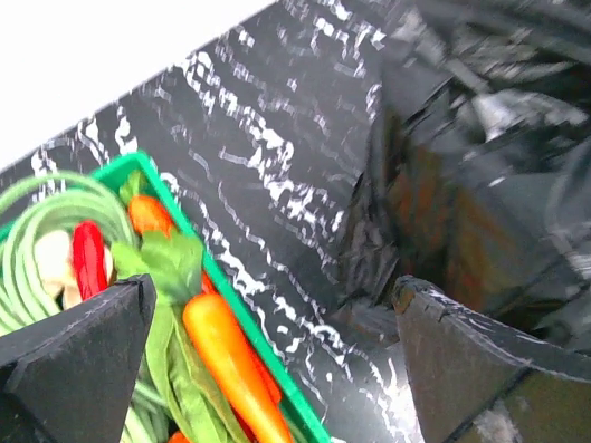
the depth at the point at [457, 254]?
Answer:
About 21.3 centimetres.
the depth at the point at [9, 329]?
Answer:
About 39.2 centimetres.
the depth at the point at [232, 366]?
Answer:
About 38.1 centimetres.
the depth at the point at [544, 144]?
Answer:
About 19.5 centimetres.
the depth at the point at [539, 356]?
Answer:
About 8.1 centimetres.
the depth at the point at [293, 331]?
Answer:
About 46.7 centimetres.
